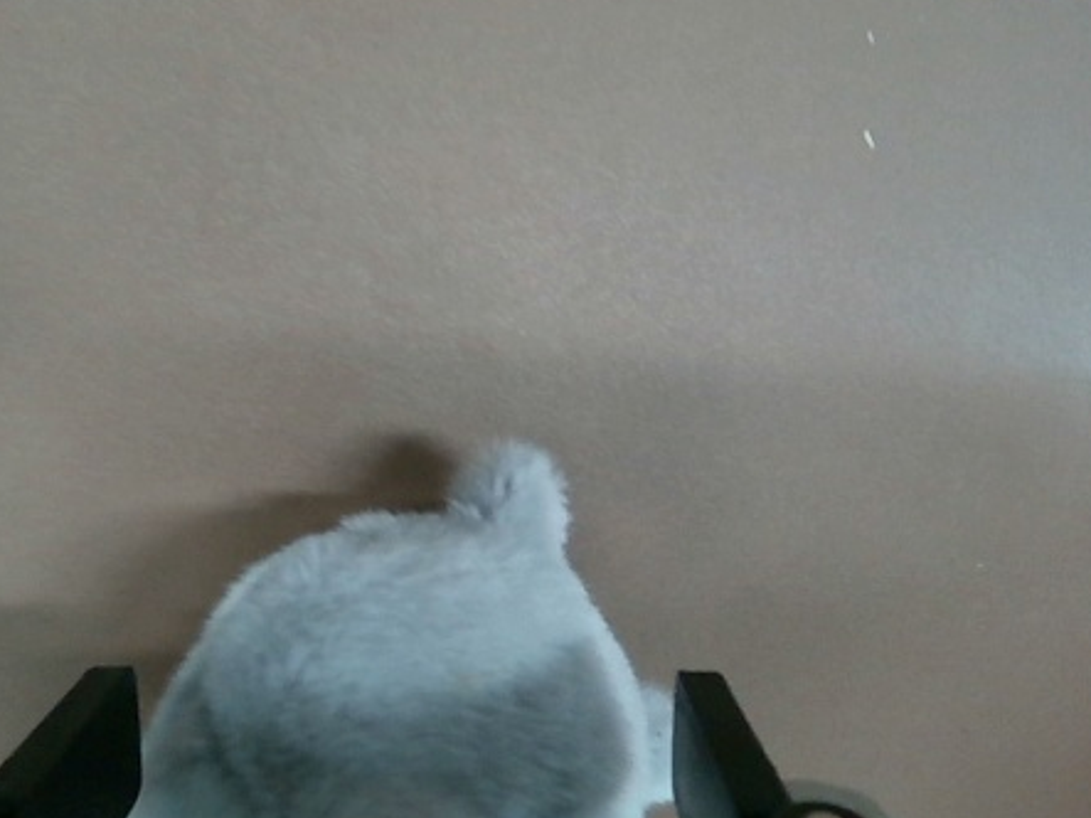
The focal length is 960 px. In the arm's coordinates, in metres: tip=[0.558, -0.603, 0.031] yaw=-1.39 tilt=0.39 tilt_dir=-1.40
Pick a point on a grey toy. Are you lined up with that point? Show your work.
Grey toy: at (397, 629)
Going straight down, the gripper lands at: (406, 728)
Gap right in the image ≈ -0.004 m
Gap up in the image ≈ 0.022 m
Image right, in the arm's axes = (cos(yaw), sin(yaw)) = (cos(-1.39), sin(-1.39)) = (0.180, -0.984)
Image up, in the arm's axes = (-sin(yaw), cos(yaw)) = (0.984, 0.180)
Move = gap right * image right + gap up * image up = -0.004 * (0.180, -0.984) + 0.022 * (0.984, 0.180) = (0.021, 0.008) m
New position = tip + move = (0.558, -0.603) + (0.021, 0.008) = (0.579, -0.595) m
Distance to move = sqrt(0.021^2 + 0.008^2) = 0.022 m
Lined up (within 0.02 m)? 0.022 >= 0.02, so no
